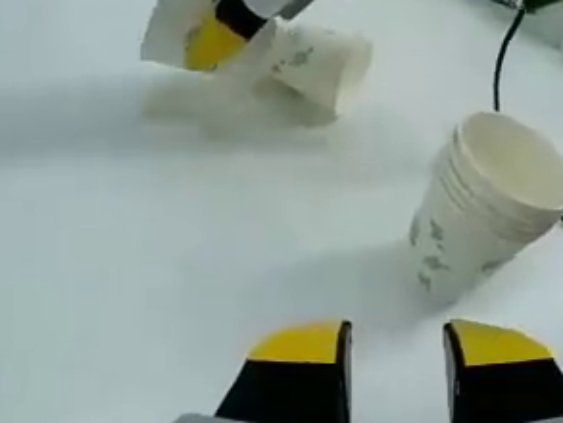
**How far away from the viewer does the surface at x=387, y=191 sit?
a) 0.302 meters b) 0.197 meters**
a)

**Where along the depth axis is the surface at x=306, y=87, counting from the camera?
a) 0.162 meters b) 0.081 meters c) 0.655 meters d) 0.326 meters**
d)

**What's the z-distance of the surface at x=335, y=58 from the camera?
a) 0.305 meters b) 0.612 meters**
a)

